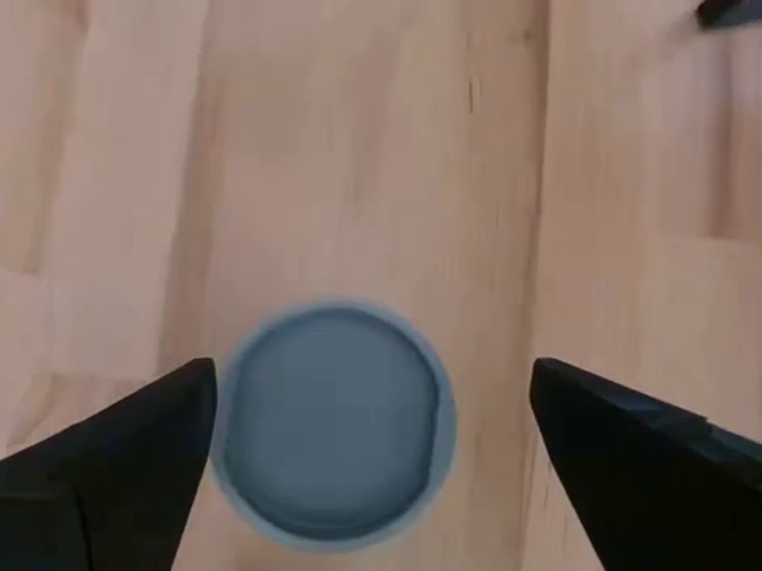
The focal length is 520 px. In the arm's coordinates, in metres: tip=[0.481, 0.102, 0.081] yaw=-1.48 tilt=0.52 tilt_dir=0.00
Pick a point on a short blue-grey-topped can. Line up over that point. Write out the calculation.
Short blue-grey-topped can: at (334, 436)
Going straight down, the gripper lands at: (364, 374)
Error right in the image ≈ -0.008 m
Error up in the image ≈ -0.016 m
Image right, in the arm's axes = (cos(yaw), sin(yaw)) = (cos(-1.48), sin(-1.48)) = (0.091, -0.996)
Image up, in the arm's axes = (-sin(yaw), cos(yaw)) = (0.996, 0.091)
Move = error right · image right + error up · image up = -0.008 · (0.091, -0.996) + (-0.016) · (0.996, 0.091) = (-0.017, 0.007) m
New position = tip + move = (0.481, 0.102) + (-0.017, 0.007) = (0.464, 0.109) m
Length of the move = √((-0.017)² + 0.007²) = 0.018 m
Lined up before moving (within 0.02 m)? 0.018 < 0.02, so yes
